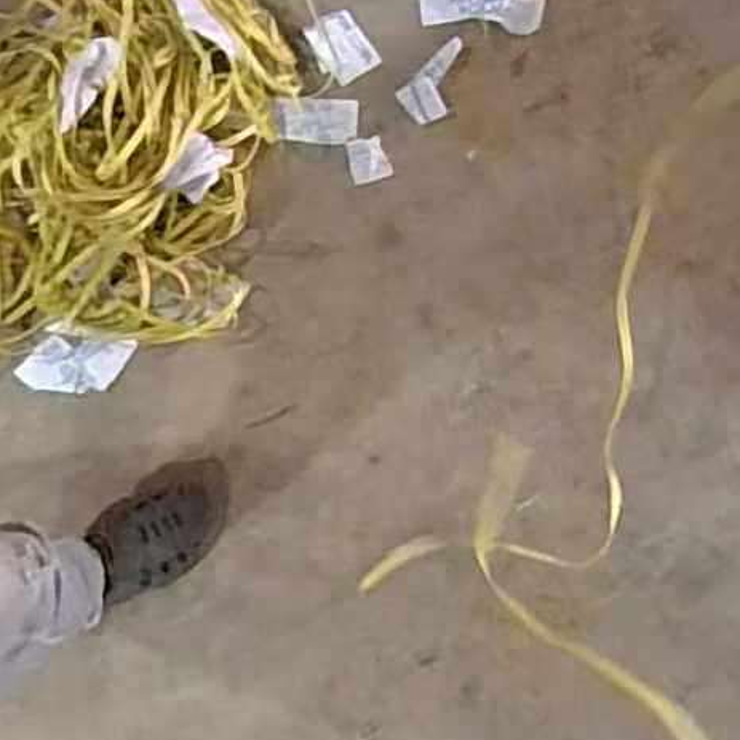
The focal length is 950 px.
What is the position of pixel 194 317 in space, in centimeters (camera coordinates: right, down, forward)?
(-25.0, -7.9, 136.1)

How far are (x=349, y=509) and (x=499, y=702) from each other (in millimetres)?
305

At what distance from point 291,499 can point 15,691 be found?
423 millimetres

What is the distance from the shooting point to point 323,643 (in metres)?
1.314

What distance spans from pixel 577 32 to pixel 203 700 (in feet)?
3.632

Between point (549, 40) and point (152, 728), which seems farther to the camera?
point (549, 40)

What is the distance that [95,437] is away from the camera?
138.7cm

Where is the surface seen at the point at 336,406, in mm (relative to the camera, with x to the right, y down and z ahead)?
(-48, 46, 1376)

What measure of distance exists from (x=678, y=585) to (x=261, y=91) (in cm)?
91.4

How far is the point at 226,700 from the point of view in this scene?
131.0 cm

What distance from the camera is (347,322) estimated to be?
1.395 metres

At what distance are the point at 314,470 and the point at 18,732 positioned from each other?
49.1 centimetres

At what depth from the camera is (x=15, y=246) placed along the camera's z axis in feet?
4.420

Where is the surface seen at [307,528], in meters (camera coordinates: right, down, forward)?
(-0.085, 0.207, 1.349)

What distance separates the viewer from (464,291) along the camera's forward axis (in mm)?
1389

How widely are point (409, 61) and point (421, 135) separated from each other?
12.2 cm

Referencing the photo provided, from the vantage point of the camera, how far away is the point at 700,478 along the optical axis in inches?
53.71

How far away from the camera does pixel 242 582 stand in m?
1.337

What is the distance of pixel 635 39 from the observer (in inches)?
56.92
